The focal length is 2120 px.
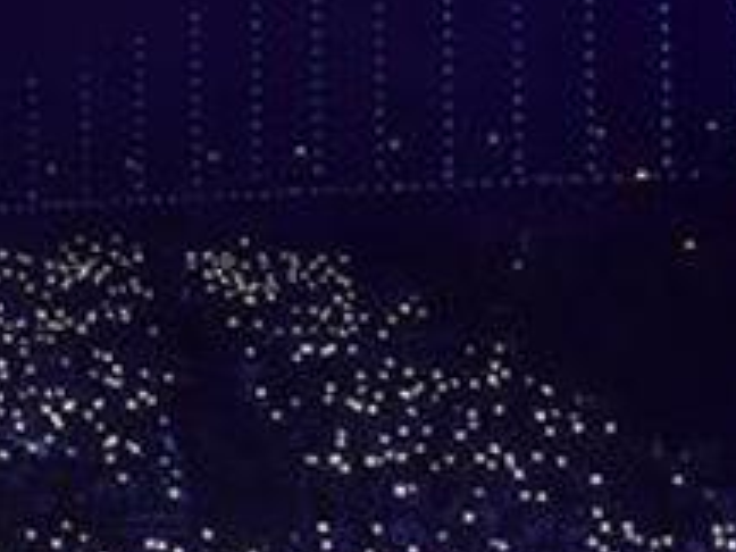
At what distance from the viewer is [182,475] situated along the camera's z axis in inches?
1001

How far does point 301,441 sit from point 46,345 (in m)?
7.22

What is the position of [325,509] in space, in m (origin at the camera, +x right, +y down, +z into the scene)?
(-0.46, 2.55, 23.26)

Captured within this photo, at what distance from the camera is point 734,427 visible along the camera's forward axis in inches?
1175

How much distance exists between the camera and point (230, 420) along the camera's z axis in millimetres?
28212

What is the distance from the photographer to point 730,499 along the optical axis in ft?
77.1

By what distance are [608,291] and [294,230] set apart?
12.9 metres

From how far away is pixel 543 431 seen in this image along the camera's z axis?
26.1 metres

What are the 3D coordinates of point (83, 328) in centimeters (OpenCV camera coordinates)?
(-455, 84, 3383)

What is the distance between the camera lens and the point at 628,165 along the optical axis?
51880mm

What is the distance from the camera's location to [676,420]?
30877mm

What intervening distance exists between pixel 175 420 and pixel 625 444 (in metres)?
5.89

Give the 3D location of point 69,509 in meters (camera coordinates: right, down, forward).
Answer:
(-3.24, 2.55, 22.93)

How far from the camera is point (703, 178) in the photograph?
161ft

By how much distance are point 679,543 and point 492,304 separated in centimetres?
1814

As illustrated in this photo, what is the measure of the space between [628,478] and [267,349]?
28.8 feet

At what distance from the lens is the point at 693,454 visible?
27.2m
